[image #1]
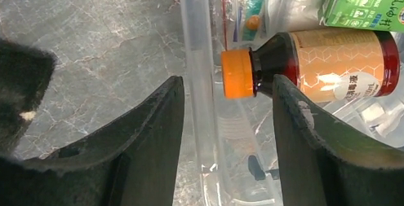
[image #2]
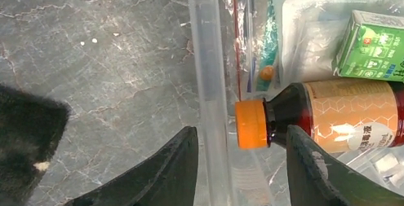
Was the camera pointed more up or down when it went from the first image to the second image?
up
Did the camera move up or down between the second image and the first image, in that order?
down
